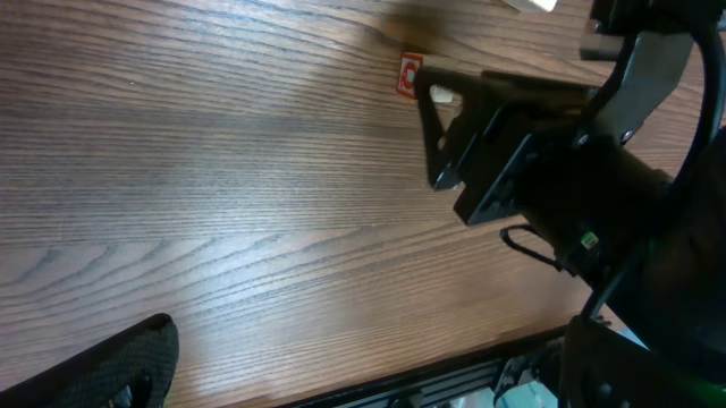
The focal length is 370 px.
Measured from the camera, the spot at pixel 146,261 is 25.4 centimetres away.
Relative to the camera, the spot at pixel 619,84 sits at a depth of 15.9 centimetres.
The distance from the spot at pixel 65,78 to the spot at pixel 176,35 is 6.1 centimetres.
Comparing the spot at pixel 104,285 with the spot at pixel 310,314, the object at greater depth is the spot at pixel 310,314.
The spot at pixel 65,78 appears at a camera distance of 19.3 centimetres.
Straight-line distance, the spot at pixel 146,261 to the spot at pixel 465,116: 22.9 centimetres.
